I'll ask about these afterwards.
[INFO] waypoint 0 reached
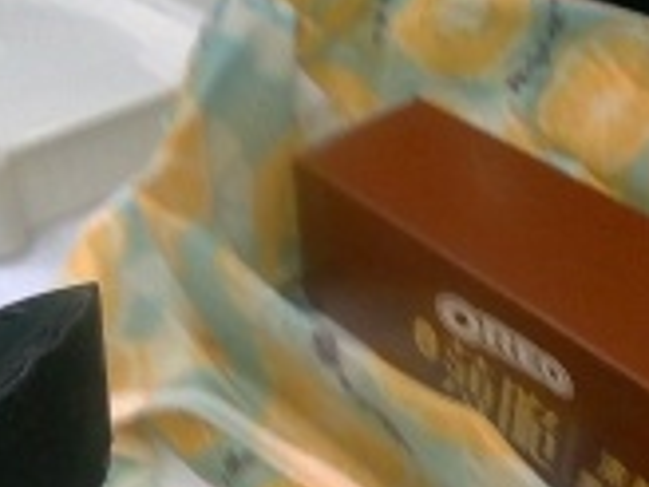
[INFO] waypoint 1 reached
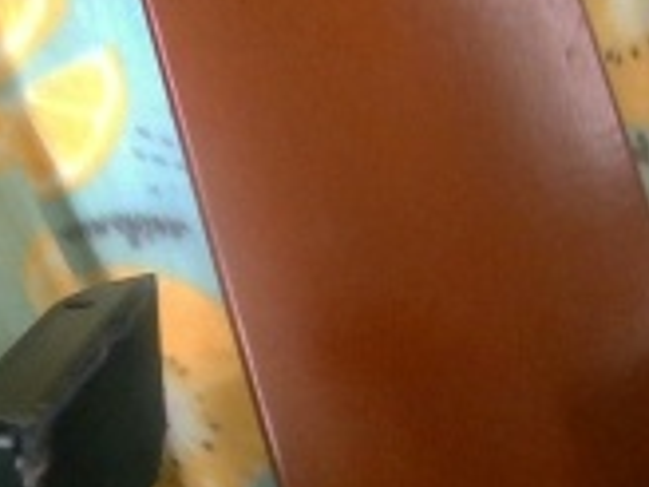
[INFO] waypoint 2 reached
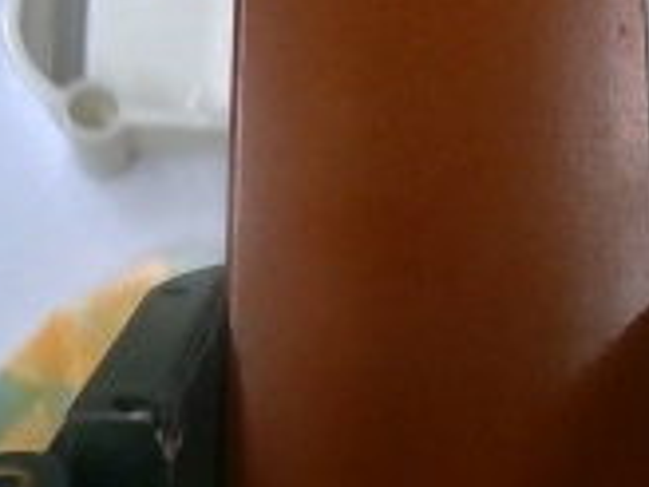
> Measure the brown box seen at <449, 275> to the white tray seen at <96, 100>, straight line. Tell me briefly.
Estimated: 0.165 meters.
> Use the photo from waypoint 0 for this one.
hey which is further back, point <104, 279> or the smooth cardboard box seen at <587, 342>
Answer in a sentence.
The more distant is point <104, 279>.
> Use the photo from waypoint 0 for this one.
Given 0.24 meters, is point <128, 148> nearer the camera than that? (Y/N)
N
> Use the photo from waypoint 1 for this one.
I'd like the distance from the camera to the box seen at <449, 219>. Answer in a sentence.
It's 0.082 meters away.
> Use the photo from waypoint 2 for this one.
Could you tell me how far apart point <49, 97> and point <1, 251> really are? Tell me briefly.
0.052 meters
